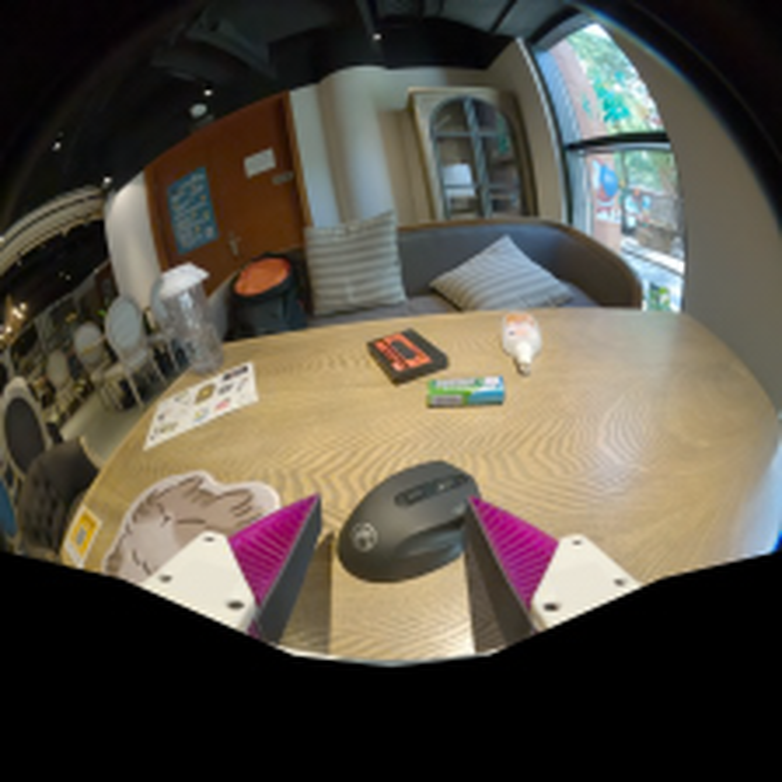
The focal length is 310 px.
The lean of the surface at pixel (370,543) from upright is 58°.
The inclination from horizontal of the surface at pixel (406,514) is 12°.
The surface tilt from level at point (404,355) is 0°.
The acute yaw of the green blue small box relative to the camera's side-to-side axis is 10°.
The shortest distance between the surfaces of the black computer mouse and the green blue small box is 113mm.
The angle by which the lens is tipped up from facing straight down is 57°.
